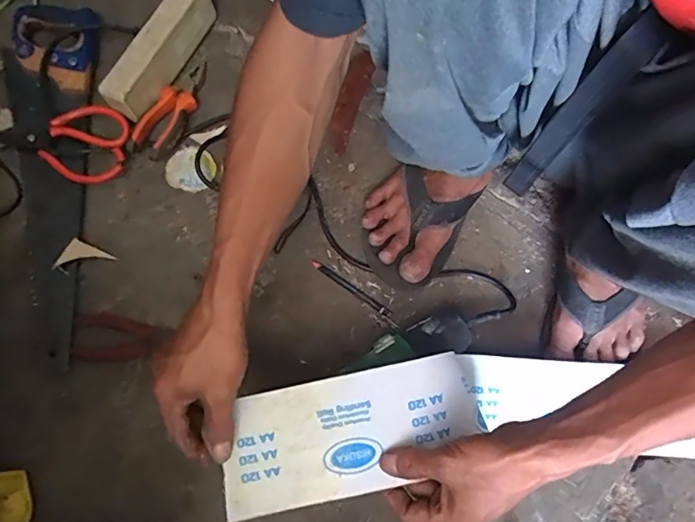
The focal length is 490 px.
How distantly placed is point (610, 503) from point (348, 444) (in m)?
0.32

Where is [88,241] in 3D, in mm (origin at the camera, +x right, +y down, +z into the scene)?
(-309, -23, 583)

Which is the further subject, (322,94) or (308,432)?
(308,432)

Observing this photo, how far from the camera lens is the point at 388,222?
0.59m

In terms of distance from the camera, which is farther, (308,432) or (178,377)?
(308,432)

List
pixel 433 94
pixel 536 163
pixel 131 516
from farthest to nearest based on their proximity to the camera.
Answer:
pixel 131 516
pixel 536 163
pixel 433 94

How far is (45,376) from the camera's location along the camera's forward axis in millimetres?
533

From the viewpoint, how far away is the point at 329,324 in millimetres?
579

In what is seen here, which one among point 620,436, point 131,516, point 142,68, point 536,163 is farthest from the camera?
point 142,68

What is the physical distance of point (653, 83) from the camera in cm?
31.5

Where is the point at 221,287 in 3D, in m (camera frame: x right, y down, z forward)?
(-0.098, 0.020, 0.380)

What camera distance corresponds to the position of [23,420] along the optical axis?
52.6 centimetres

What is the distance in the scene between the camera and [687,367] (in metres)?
0.35

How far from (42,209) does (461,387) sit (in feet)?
1.73

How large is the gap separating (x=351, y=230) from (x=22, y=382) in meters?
0.40

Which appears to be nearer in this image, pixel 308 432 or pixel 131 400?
pixel 308 432

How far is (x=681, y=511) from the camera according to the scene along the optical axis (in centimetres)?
52.5

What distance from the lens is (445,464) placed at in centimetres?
37.8

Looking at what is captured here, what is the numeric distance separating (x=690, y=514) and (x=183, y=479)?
1.783ft

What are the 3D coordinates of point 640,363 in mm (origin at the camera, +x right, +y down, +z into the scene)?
(226, 79, 379)

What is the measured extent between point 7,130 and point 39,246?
16.6 cm

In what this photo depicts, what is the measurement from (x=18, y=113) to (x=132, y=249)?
9.38 inches

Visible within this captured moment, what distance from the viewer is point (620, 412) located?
14.07 inches
